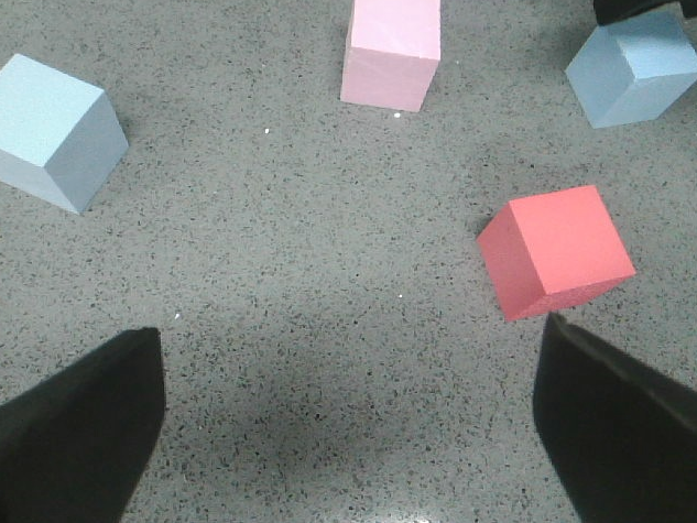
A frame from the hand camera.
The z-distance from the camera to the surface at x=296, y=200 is 37.8 centimetres.
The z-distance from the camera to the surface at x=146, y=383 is 9.4 centimetres.
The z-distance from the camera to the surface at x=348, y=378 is 33.7 centimetres.
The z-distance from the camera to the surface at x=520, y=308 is 34.3 centimetres.
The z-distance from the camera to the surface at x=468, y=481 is 32.5 centimetres.
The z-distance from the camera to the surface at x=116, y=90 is 39.2 centimetres.
